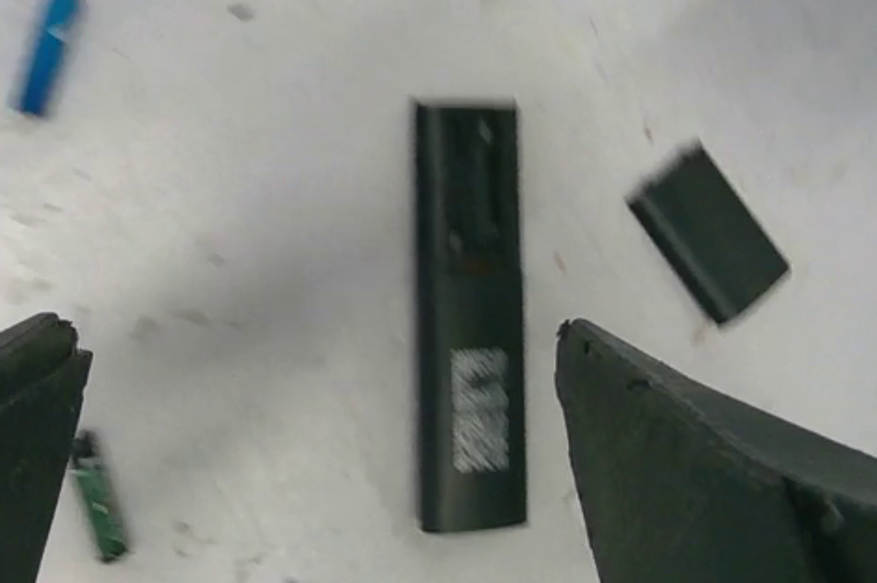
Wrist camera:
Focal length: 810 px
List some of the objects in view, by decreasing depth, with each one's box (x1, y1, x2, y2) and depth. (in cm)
1. long black rectangular box: [414, 104, 526, 533]; 27.7 cm
2. dark green stick: [69, 431, 128, 563]; 25.8 cm

